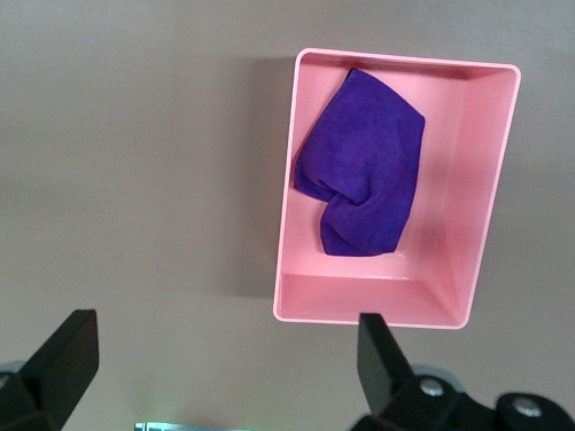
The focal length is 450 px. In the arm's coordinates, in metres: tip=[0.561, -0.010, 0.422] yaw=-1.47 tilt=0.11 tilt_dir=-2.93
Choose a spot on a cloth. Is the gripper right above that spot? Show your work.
Cloth: at (359, 165)
Spot straight below the gripper: (246, 135)
Offset right in the image: about 0.143 m
Offset up in the image: about -0.037 m
Image right, in the arm's axes = (cos(yaw), sin(yaw)) = (cos(-1.47), sin(-1.47)) = (0.101, -0.995)
Image up, in the arm's axes = (-sin(yaw), cos(yaw)) = (0.995, 0.101)
Move = offset right * image right + offset up * image up = 0.143 * (0.101, -0.995) + (-0.037) * (0.995, 0.101) = (-0.022, -0.146) m
Goal = tip + move = (0.561, -0.010) + (-0.022, -0.146) = (0.539, -0.156) m
Length of the move = sqrt((-0.022)^2 + (-0.146)^2) = 0.148 m
Lined up (within 0.02 m)? 0.148 >= 0.02, so no
